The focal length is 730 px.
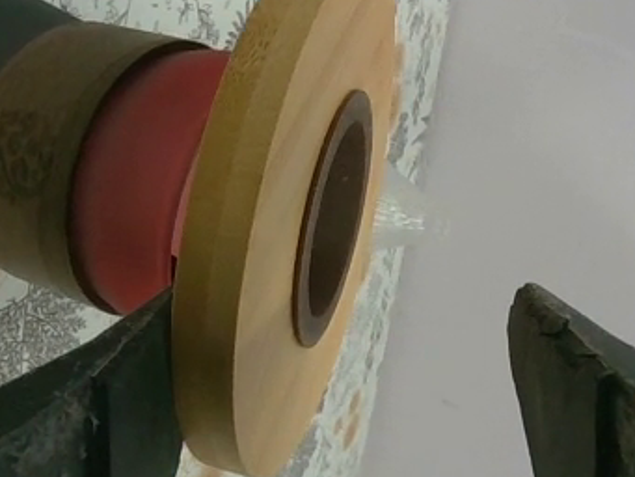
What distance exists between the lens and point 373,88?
0.572ft

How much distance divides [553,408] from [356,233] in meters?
0.084

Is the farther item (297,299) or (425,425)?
(425,425)

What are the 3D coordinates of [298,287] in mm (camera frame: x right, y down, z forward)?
(-3, 10, 146)

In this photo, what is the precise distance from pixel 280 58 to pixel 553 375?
0.225ft

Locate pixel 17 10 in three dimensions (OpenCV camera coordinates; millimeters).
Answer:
(-82, -63, 202)

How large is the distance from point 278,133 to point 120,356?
0.139 feet

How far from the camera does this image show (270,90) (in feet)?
0.393

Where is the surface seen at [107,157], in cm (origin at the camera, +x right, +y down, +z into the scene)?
(-4.7, -1.8, 16.6)

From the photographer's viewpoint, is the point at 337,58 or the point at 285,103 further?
the point at 337,58

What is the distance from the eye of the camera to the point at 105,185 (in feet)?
0.541

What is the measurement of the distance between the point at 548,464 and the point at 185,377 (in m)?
0.062

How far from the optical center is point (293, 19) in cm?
12.7

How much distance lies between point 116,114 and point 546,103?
58.2cm

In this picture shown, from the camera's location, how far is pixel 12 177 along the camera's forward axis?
0.173 meters

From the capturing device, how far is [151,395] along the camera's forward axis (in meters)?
0.120

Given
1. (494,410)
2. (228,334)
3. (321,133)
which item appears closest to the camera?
(228,334)

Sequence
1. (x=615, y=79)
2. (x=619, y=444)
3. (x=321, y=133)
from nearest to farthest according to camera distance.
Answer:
(x=619, y=444) → (x=321, y=133) → (x=615, y=79)

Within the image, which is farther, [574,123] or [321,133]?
[574,123]

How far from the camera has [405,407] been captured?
837 millimetres

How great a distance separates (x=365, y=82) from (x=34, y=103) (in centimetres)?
7.8

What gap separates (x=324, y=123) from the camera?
14.2 cm

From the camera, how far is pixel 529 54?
0.673 metres
